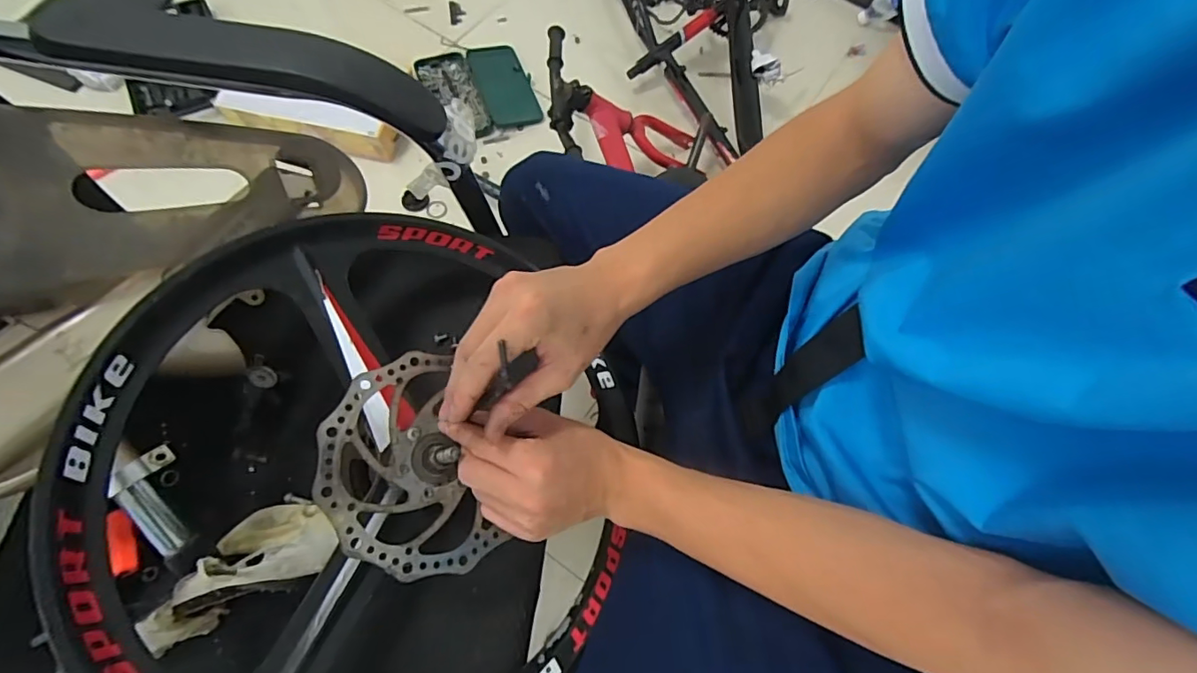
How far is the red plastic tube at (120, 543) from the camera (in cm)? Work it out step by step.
Edge pixels: (118, 509), (126, 574)
True size ~ 5.1 cm
Size in pixels = sqrt((126 - 118)**2 + (574 - 509)**2) = 65 px
Focal length ~ 530 px
Depth = focal length * true size / size in pixels = 530 * 5.1 / 65 = 41.6 cm
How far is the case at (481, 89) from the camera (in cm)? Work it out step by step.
Edge pixels: (416, 78), (518, 57)
True size ~ 24.1 cm
Size in pixels = sqrt((518 - 416)**2 + (78 - 57)**2) = 104 px
Depth = focal length * true size / size in pixels = 530 * 24.1 / 104 = 122.8 cm
